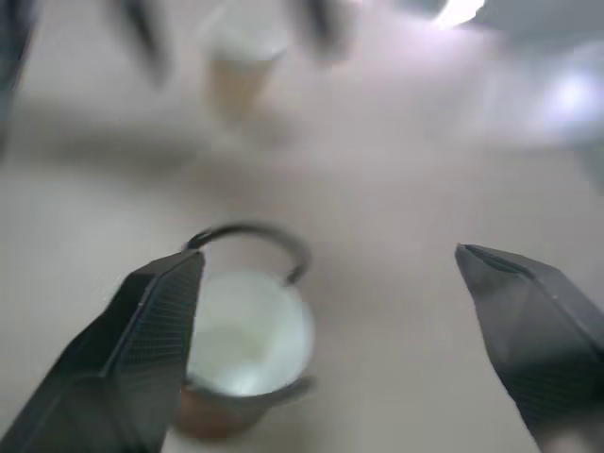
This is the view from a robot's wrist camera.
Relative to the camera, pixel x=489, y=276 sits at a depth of 85 mm.
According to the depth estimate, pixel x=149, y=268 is 78 mm from the camera.
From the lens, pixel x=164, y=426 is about 71 mm away.
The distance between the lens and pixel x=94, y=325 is 63 mm.
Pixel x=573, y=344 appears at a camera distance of 61 mm.
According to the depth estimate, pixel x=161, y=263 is 82 mm from the camera.
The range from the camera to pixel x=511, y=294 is 76 mm.
